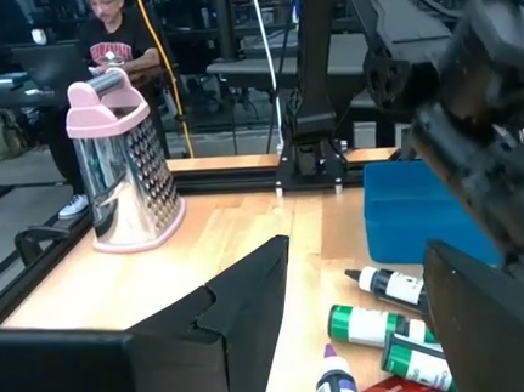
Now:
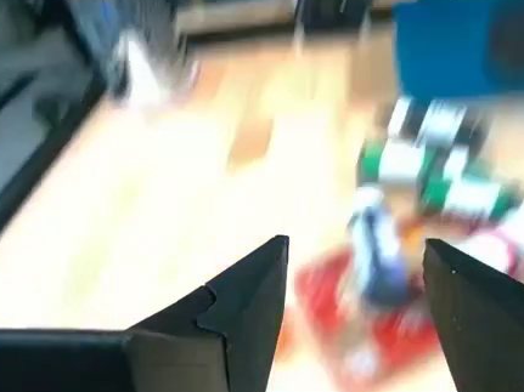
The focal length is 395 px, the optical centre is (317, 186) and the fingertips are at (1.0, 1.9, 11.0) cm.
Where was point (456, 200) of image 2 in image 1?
[418, 367]
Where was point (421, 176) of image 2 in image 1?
[385, 341]
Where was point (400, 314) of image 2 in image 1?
out of view
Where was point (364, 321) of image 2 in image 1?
out of view
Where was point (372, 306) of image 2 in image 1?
out of view
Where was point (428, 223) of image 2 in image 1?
[392, 387]
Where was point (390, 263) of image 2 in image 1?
out of view
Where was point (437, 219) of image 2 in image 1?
[401, 382]
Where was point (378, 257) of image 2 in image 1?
out of view
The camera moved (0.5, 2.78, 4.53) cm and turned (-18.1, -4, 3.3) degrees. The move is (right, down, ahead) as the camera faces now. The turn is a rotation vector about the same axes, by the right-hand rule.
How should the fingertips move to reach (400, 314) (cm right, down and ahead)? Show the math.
Same point in image 1: out of view, so can't triangulate
Depth ≈ 28.9 cm
Right of the camera = (x - centre x) * depth / focal length = (400 - 317) * 28.9 / 395 = 6.1 cm
Down from the camera = (y - centre y) * depth / focal length = (314 - 186) * 28.9 / 395 = 9.4 cm
Offset = (right, down, depth) - fingertips = (6.1, 9.4, 28.9) - (1.0, 1.9, 11.0) = (5.1, 7.5, 17.9) cm
Is that point where the fingertips would close? no
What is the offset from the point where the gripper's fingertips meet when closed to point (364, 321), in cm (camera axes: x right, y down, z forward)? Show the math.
Same point in image 1: out of view, so can't triangulate
Depth ≈ 29.8 cm
Right of the camera = (x - centre x) * depth / focal length = (364 - 317) * 29.8 / 395 = 3.5 cm
Down from the camera = (y - centre y) * depth / focal length = (321 - 186) * 29.8 / 395 = 10.2 cm
Offset = (right, down, depth) - fingertips = (3.5, 10.2, 29.8) - (1.0, 1.9, 11.0) = (2.5, 8.3, 18.8) cm
Is that point where the fingertips would close? no
